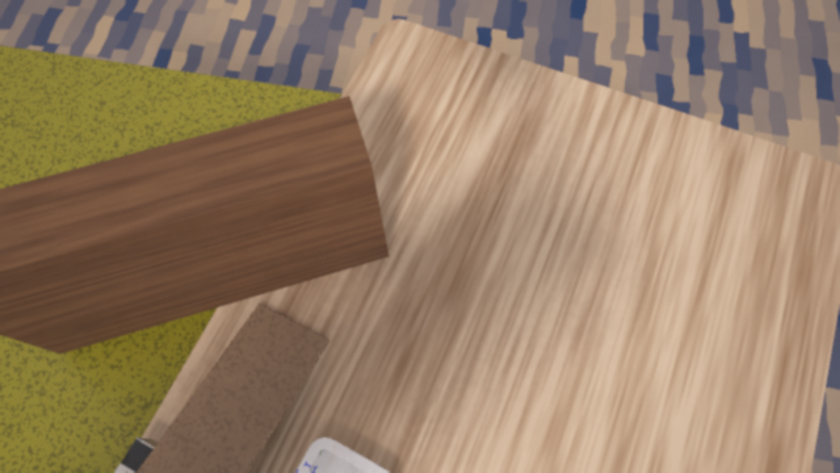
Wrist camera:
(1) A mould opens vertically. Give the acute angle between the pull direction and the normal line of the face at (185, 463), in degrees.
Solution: about 11°
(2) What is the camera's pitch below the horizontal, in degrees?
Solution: about 68°
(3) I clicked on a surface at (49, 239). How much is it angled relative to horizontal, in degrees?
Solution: about 0°
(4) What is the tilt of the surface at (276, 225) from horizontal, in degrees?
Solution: about 90°
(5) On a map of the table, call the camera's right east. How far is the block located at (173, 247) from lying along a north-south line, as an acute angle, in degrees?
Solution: about 75°
